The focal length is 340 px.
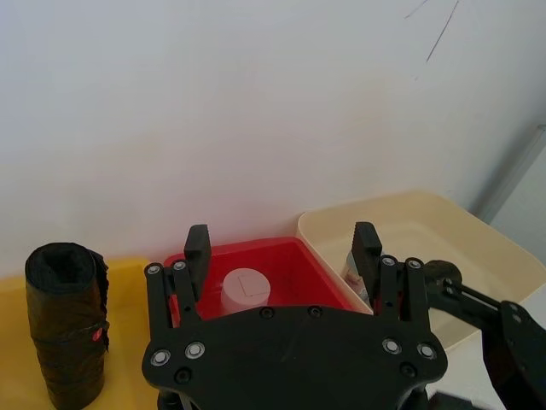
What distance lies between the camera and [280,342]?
0.339 ft

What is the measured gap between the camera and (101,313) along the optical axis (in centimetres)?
24.0

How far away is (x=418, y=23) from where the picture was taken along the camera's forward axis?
16.11 inches

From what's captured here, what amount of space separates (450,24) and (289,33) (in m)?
0.258

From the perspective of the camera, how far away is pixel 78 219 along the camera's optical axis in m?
0.304

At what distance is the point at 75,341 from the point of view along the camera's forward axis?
0.234 m

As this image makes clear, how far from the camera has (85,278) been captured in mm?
225

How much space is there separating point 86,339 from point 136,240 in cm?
13.0

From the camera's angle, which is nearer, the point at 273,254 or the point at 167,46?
the point at 167,46

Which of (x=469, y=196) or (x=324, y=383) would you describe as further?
(x=469, y=196)

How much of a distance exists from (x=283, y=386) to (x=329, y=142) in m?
0.392

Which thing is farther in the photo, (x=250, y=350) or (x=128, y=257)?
(x=128, y=257)

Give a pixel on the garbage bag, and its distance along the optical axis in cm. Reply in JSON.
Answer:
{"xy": [66, 329], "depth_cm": 22.2}

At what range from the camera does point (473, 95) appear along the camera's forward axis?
0.578m

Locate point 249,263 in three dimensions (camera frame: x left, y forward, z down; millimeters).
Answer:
(29, 435, 75)

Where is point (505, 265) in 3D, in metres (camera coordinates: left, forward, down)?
(-0.414, 0.589, 0.106)

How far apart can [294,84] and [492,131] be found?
1.844ft

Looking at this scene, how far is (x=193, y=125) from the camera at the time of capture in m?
0.320
